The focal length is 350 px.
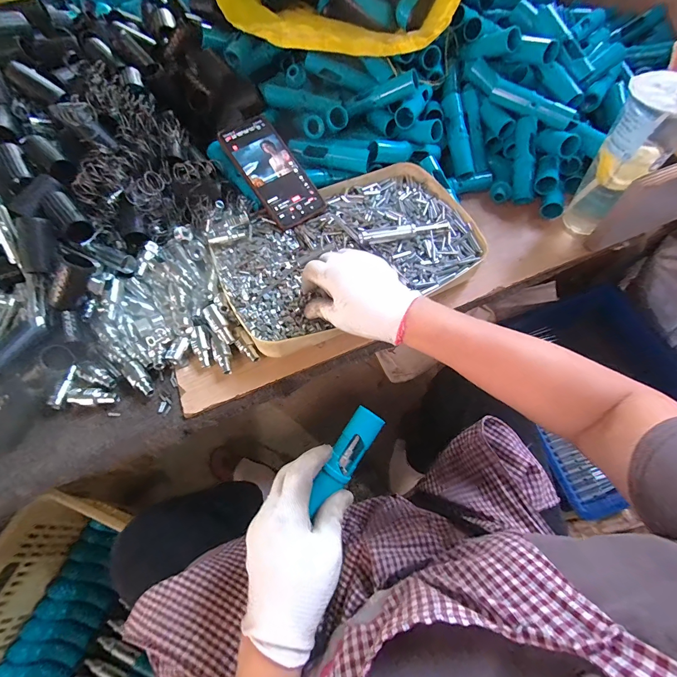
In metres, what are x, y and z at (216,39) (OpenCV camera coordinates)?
(-0.192, -0.470, 0.547)

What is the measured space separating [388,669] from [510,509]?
30.9cm

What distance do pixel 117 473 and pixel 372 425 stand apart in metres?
0.77

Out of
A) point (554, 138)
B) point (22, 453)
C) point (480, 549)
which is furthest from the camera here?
point (554, 138)

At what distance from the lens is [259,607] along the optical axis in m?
0.26

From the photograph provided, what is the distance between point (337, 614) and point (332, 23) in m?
0.80

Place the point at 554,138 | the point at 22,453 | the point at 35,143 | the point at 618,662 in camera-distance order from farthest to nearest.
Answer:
1. the point at 554,138
2. the point at 35,143
3. the point at 22,453
4. the point at 618,662

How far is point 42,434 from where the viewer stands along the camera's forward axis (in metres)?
0.40

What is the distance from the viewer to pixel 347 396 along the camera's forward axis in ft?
3.54

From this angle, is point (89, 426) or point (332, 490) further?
point (89, 426)

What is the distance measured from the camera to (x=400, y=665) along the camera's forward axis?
0.22m

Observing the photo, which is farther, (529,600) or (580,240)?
(580,240)

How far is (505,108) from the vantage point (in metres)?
0.54

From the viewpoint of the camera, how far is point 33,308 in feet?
1.38

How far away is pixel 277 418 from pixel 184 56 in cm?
79.3

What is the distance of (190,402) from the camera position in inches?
16.15

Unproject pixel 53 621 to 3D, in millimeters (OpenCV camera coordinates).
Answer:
(-584, 578, 713)

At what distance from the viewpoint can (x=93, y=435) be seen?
401mm

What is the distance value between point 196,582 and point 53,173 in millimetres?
531

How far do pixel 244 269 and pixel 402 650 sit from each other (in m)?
0.40

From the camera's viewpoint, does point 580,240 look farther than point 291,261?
Yes

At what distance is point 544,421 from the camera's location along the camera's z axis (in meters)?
0.34

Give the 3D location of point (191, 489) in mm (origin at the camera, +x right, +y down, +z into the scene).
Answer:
(-388, 400, 922)
